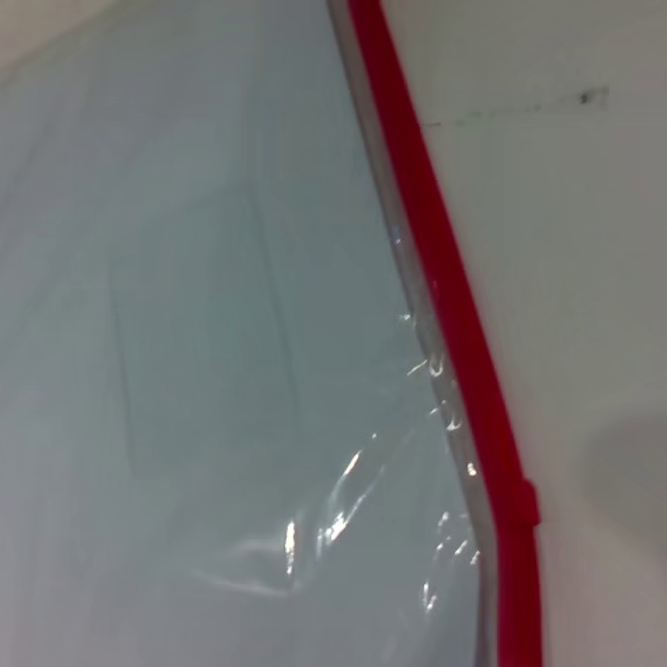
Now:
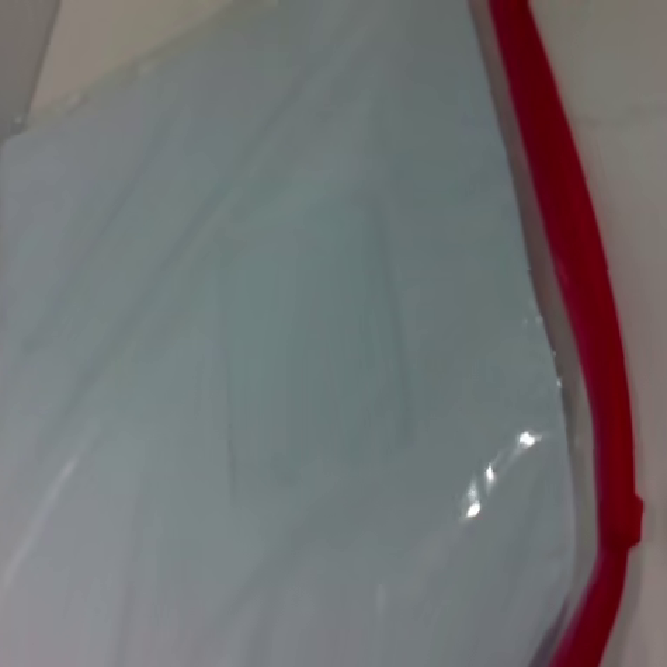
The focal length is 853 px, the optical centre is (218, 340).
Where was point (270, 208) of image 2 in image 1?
[151, 197]
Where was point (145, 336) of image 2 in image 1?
[34, 321]
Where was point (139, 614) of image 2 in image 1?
[31, 587]
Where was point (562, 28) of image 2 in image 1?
[413, 31]
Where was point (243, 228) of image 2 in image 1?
[127, 216]
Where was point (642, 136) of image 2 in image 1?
[479, 136]
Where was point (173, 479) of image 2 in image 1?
[62, 459]
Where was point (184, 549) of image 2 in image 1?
[73, 525]
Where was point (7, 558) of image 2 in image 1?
out of view
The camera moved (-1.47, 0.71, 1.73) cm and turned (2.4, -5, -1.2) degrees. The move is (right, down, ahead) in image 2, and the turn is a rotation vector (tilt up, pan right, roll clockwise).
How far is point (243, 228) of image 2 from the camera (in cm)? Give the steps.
Same point in image 1: (127, 216)
Lens distortion: small
Corrected for the turn = (127, 216) rotated by (-2.4, 5, 1.2) degrees = (204, 252)
Parallax in x = 204 - 243 = -39 px
Pixels from centre = 204 - 218 = -14 px
Depth = (focal length × move right - pixels from centre × move ahead) / parallax = (853 × (-1.47) - (-14) × 1.73) / (-39) = (-1253.91 - (-24.22)) / (-39) = -1229.69 / (-39) = 31.5 cm
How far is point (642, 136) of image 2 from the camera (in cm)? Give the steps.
Same point in image 1: (479, 136)
Lens distortion: small
Corrected for the turn = (479, 136) rotated by (-2.4, 5, 1.2) degrees = (564, 174)
Parallax in x = 564 - 642 = -78 px
Pixels from centre = 564 - 218 = 346 px
Depth = (focal length × move right - pixels from centre × move ahead) / parallax = (853 × (-1.47) - 346 × 1.73) / (-78) = (-1253.91 - 598.58) / (-78) = -1852.49 / (-78) = 23.7 cm
